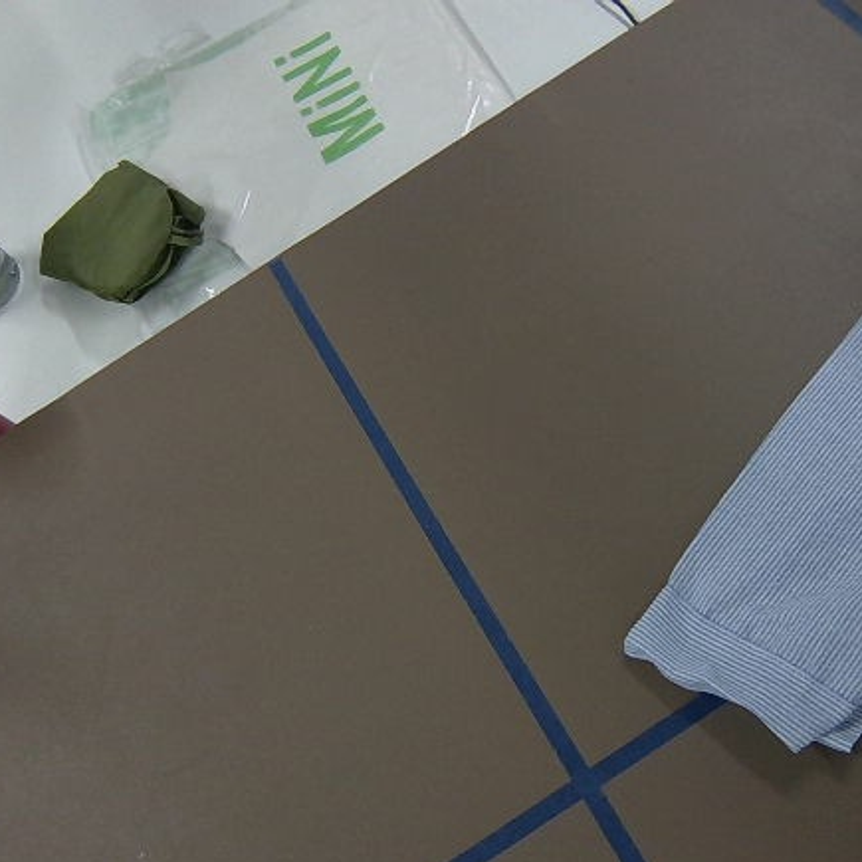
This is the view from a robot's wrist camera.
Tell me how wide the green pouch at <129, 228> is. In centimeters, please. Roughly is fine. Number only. 11
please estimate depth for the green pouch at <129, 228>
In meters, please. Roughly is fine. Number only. 0.75
